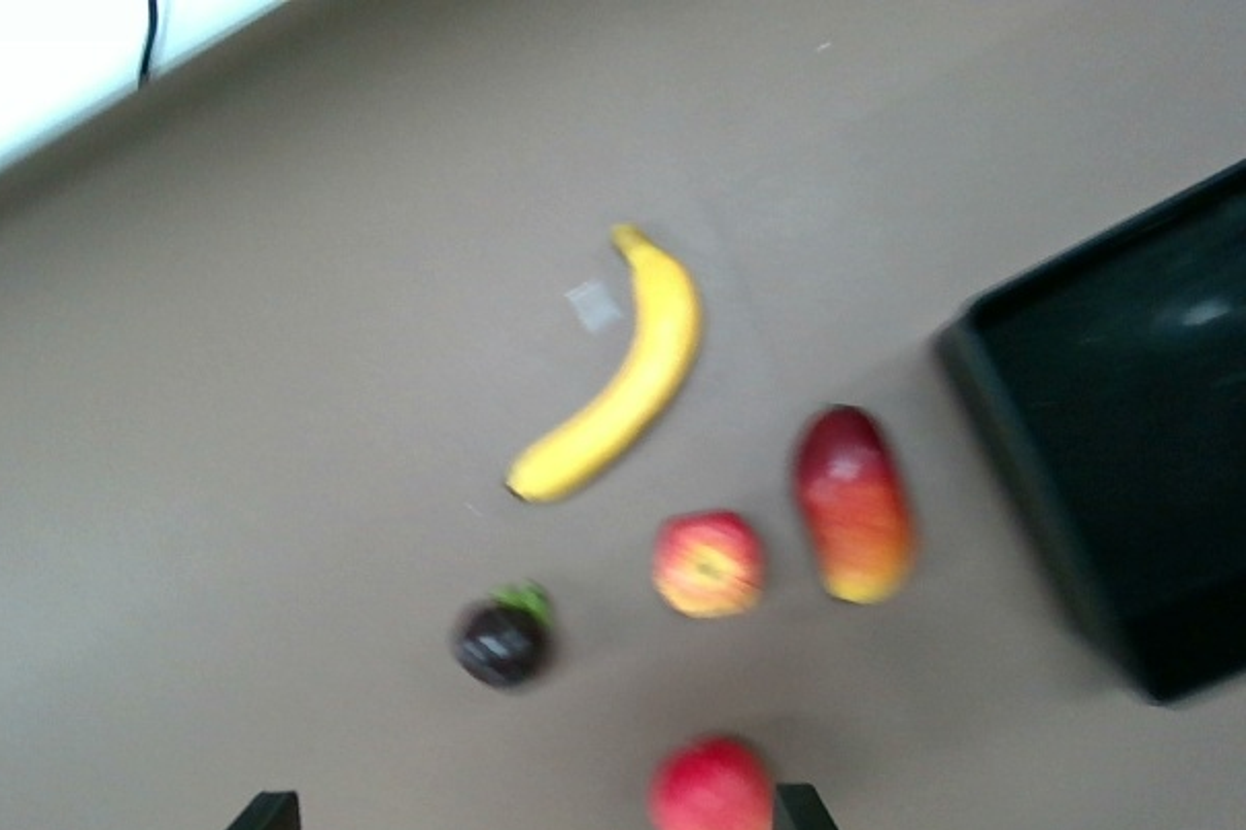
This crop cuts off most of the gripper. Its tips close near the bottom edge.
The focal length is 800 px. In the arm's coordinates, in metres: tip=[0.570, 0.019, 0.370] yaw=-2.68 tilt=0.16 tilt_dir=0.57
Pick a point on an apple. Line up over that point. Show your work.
Apple: at (707, 565)
Where the gripper would land: (661, 548)
Offset right in the picture ≈ 0.028 m
Offset up in the picture ≈ -0.009 m
Picture right, in the arm's axes = (cos(yaw), sin(yaw)) = (cos(-2.68), sin(-2.68)) = (-0.895, -0.445)
Picture up, in the arm's axes = (-sin(yaw), cos(yaw)) = (0.445, -0.895)
Move = offset right * picture right + offset up * picture up = 0.028 * (-0.895, -0.445) + (-0.009) * (0.445, -0.895) = (-0.029, -0.004) m
Goal = tip + move = (0.570, 0.019) + (-0.029, -0.004) = (0.541, 0.015) m
Distance to move = sqrt((-0.029)^2 + (-0.004)^2) = 0.029 m
Already lined up (within 0.02 m)? 0.029 >= 0.02, so no
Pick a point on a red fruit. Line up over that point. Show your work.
Red fruit: at (713, 791)
Where the gripper would land: (661, 548)
Offset right in the picture ≈ 0.031 m
Offset up in the picture ≈ -0.149 m
Picture right, in the arm's axes = (cos(yaw), sin(yaw)) = (cos(-2.68), sin(-2.68)) = (-0.895, -0.445)
Picture up, in the arm's axes = (-sin(yaw), cos(yaw)) = (0.445, -0.895)
Move = offset right * picture right + offset up * picture up = 0.031 * (-0.895, -0.445) + (-0.149) * (0.445, -0.895) = (-0.094, 0.120) m
Goal = tip + move = (0.570, 0.019) + (-0.094, 0.120) = (0.476, 0.139) m
Distance to move = sqrt((-0.094)^2 + 0.120^2) = 0.152 m
Already lined up (within 0.02 m)? 0.152 >= 0.02, so no
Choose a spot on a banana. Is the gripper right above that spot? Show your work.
Banana: at (579, 447)
Where the gripper would land: (661, 548)
Offset right in the picture ≈ -0.055 m
Offset up in the picture ≈ 0.061 m
Picture right, in the arm's axes = (cos(yaw), sin(yaw)) = (cos(-2.68), sin(-2.68)) = (-0.895, -0.445)
Picture up, in the arm's axes = (-sin(yaw), cos(yaw)) = (0.445, -0.895)
Move = offset right * picture right + offset up * picture up = -0.055 * (-0.895, -0.445) + 0.061 * (0.445, -0.895) = (0.076, -0.030) m
Goal = tip + move = (0.570, 0.019) + (0.076, -0.030) = (0.646, -0.011) m
Distance to move = sqrt(0.076^2 + (-0.030)^2) = 0.082 m
Lined up (within 0.02 m)? 0.082 >= 0.02, so no
